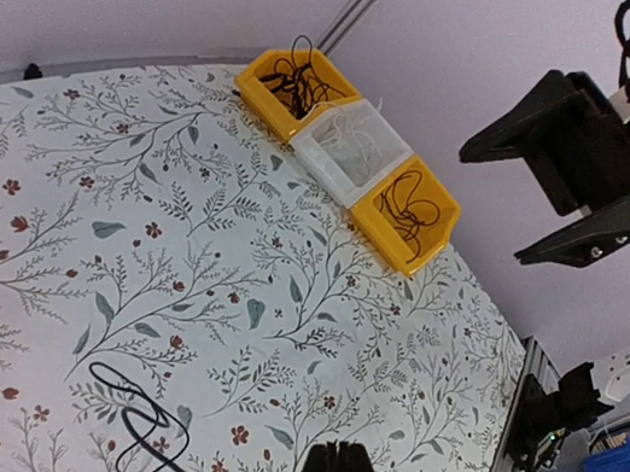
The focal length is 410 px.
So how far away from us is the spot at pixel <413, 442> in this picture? about 41.1 cm
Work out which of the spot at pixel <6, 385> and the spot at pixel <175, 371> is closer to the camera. the spot at pixel <6, 385>
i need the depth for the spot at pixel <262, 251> about 43.7 cm
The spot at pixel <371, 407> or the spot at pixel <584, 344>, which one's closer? the spot at pixel <371, 407>
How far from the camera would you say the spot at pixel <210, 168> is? about 45.8 cm
